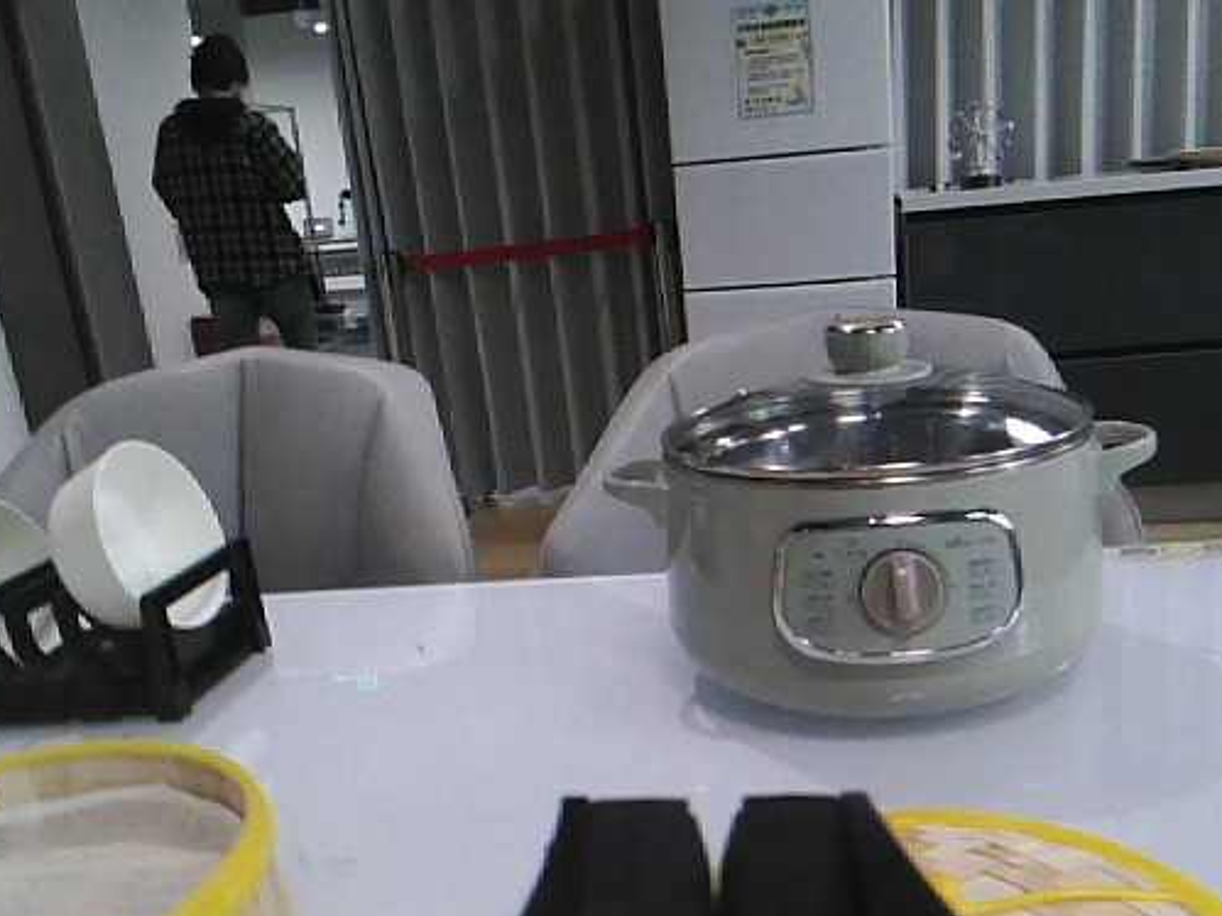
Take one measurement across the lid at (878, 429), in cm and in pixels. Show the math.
Real size ~ 23.0 cm
Edges: (664, 448), (1088, 411)
Apparent size = sqrt((1088 - 664)**2 + (448 - 411)**2) = 426 px
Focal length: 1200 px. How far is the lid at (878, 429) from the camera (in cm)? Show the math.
Distance = focal length * real size / apparent size = 1200 * 23.0 / 426 = 64.8 cm
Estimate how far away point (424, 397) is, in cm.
105.5
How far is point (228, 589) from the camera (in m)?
0.796
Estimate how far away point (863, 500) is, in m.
0.569
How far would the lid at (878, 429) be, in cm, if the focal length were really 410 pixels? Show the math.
Distance = focal length * real size / apparent size = 410 * 23.0 / 426 = 22.1 cm
